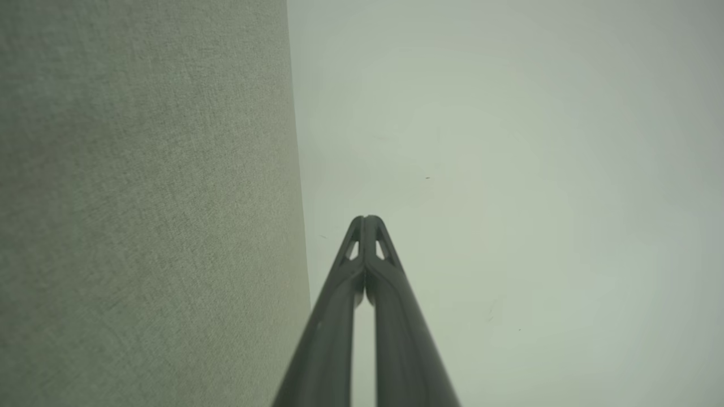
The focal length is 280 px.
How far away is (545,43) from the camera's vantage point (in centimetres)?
45.6

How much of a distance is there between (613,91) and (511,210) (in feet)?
0.917

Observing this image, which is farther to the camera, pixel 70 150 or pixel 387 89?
pixel 387 89

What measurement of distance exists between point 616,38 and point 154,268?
67.7cm

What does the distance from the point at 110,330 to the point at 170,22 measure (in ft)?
0.451

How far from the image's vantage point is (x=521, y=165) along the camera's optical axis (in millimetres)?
550

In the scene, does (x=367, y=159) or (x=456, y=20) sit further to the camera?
(x=367, y=159)

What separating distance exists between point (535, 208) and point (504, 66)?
0.986 ft

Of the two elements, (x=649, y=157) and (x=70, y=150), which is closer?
(x=70, y=150)

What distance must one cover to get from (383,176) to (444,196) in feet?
0.460

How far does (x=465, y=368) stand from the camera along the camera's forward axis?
802 mm

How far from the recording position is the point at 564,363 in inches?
28.88

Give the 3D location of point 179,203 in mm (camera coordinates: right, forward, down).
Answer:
(-91, 138, 4)

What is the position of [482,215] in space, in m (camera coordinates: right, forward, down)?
(0.276, 0.607, 0.043)

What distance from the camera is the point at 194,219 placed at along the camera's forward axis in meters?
0.149

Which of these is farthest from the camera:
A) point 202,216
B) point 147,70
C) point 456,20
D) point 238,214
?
point 456,20

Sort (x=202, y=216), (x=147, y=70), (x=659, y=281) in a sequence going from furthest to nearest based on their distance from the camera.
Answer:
(x=659, y=281) > (x=202, y=216) > (x=147, y=70)

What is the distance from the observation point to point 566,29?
0.441 meters

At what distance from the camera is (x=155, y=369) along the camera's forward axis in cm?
13.6

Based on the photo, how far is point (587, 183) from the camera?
53.8cm

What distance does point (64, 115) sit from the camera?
0.086m

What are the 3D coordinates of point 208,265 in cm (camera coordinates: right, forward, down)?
(-9.1, 16.7, 4.3)

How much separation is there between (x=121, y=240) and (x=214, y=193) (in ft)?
0.191
